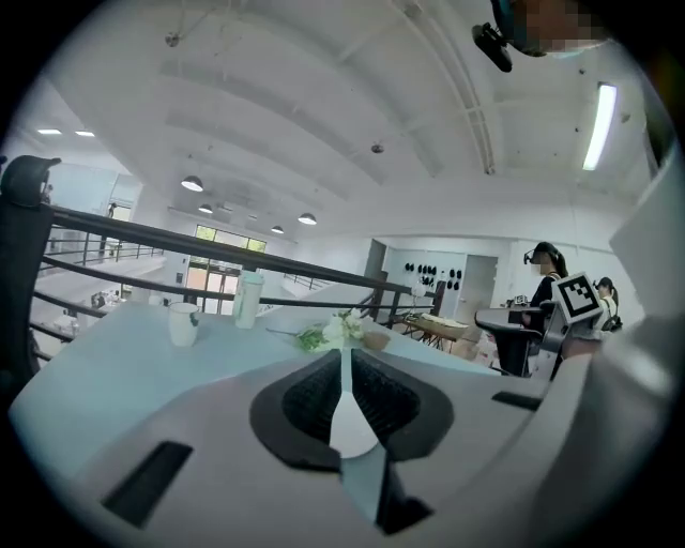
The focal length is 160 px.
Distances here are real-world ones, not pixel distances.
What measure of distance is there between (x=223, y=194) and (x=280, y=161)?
3.14 meters

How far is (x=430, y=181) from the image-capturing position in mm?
3043

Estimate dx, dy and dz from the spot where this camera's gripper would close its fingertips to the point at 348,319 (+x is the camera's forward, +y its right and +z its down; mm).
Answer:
(572, 18, 157)

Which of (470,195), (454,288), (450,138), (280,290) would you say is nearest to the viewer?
(450,138)

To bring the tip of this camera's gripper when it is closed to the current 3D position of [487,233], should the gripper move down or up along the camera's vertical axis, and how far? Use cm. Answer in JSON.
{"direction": "up", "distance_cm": 66.9}

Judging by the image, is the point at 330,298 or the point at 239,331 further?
the point at 330,298

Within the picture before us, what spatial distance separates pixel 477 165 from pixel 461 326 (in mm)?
3019

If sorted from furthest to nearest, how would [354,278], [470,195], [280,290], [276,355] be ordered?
[280,290]
[470,195]
[354,278]
[276,355]

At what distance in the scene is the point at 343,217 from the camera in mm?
5040

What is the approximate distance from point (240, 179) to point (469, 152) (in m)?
5.72

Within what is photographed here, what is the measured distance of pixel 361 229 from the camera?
14.389ft

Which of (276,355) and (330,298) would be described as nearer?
(276,355)

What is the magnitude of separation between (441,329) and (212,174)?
655.2 cm

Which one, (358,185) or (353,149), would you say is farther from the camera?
(358,185)

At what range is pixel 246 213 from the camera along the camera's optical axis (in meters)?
5.54

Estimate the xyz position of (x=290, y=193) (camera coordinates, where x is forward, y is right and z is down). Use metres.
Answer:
(4.827, -1.685, -2.533)

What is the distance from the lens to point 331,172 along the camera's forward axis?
3.82m

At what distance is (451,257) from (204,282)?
8.79 meters

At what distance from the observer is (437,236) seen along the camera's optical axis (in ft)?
9.41

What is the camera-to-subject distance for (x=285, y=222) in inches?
249.14

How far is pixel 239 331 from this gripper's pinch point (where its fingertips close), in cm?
49.7

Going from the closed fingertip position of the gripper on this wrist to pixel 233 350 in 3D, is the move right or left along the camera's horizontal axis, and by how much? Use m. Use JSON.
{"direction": "left", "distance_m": 0.285}

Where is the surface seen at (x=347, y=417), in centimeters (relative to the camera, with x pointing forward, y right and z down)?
(23.1, 0.9, 26.5)

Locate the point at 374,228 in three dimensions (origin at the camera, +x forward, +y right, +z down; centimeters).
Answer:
(404.5, 81.4, -109.6)

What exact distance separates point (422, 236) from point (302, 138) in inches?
128.77

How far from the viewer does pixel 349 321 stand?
2.229ft

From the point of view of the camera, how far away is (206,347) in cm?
30.9
